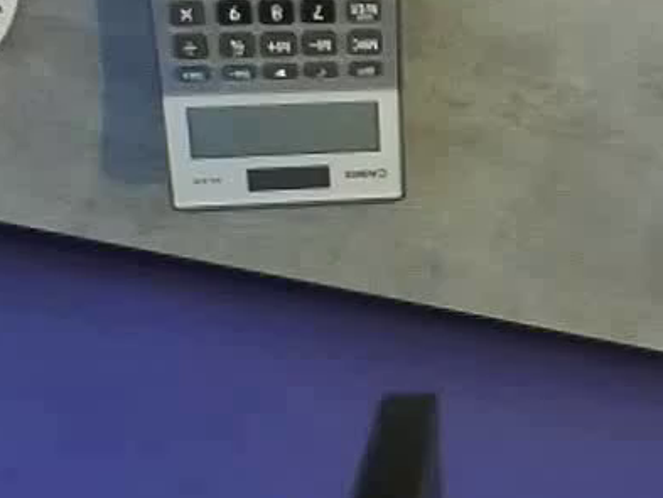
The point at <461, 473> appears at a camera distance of 62.8 cm.
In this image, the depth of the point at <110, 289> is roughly 65.1 cm.
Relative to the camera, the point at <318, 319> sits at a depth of 67.0 cm.
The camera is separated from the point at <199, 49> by 53.6 cm.
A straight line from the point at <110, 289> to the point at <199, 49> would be 16.5 cm long.
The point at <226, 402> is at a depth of 62.5 cm.
